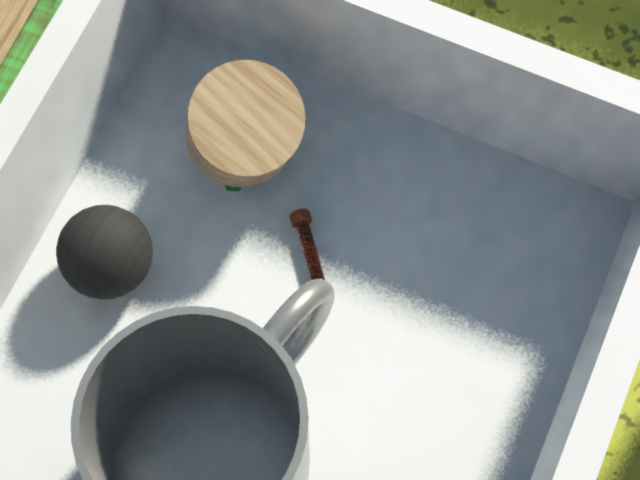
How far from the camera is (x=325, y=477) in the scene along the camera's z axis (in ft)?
1.577

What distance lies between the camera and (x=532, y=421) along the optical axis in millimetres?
489

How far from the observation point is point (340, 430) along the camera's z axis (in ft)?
1.600

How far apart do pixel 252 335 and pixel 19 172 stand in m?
0.121

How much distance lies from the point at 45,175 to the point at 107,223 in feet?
0.127

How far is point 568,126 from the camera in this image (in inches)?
19.33

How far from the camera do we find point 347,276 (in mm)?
512

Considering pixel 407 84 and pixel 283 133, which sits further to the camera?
pixel 407 84

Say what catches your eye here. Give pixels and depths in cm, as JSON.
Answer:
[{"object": "mug", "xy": [201, 395], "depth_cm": 48.9}, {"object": "bolt", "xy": [307, 241], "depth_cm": 51.0}]

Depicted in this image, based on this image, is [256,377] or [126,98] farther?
[126,98]

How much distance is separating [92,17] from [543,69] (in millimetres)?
181

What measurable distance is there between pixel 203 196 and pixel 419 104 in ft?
0.344

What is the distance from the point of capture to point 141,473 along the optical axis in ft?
1.565

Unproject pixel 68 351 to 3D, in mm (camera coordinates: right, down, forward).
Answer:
(-106, 47, 499)

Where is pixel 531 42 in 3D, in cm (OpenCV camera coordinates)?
(8.4, -7.9, 47.1)

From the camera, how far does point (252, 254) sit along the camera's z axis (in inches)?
20.28

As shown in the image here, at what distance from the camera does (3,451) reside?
48.4 centimetres

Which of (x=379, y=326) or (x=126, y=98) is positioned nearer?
(x=379, y=326)
